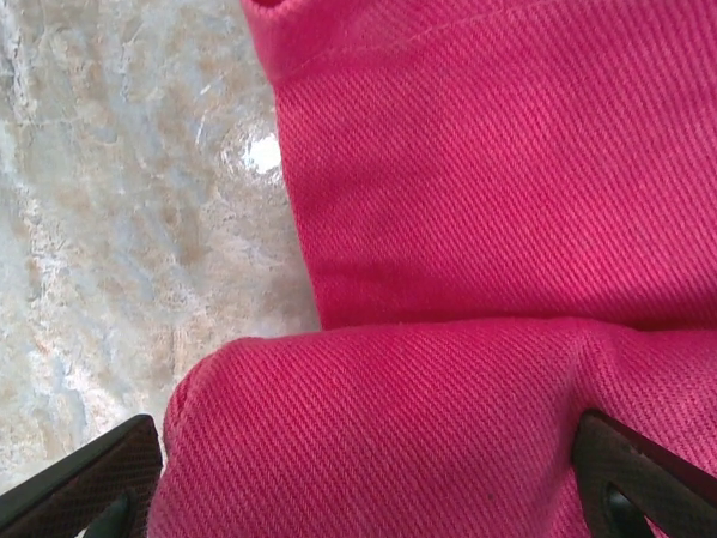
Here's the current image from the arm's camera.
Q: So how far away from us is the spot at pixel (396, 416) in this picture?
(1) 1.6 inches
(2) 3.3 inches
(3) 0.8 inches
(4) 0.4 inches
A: 2
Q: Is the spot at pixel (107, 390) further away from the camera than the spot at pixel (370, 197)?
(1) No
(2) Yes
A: 2
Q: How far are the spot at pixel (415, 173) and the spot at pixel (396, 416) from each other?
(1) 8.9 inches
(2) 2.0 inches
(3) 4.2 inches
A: 2
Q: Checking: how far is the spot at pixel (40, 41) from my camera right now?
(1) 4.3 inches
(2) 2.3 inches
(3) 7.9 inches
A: 1
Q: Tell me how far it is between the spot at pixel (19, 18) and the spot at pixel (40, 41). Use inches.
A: 0.2 inches.
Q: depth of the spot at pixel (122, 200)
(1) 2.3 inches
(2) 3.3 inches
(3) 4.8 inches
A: 3
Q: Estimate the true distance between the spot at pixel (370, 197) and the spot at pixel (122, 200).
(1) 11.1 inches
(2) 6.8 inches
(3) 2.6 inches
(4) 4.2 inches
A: 3
